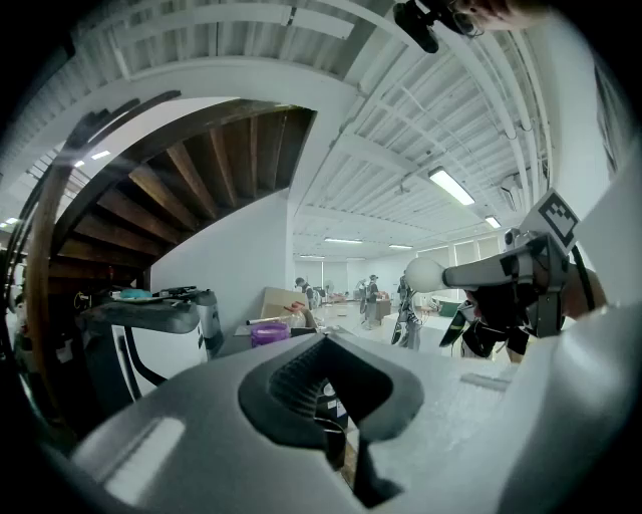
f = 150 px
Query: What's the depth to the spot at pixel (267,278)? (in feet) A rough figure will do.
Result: roughly 6 feet
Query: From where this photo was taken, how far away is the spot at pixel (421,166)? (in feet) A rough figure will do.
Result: roughly 5 feet
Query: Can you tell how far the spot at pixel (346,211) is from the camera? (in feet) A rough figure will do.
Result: roughly 10 feet
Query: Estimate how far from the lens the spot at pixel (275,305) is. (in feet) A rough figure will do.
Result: roughly 5 feet
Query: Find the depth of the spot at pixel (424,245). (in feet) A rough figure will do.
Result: roughly 16 feet
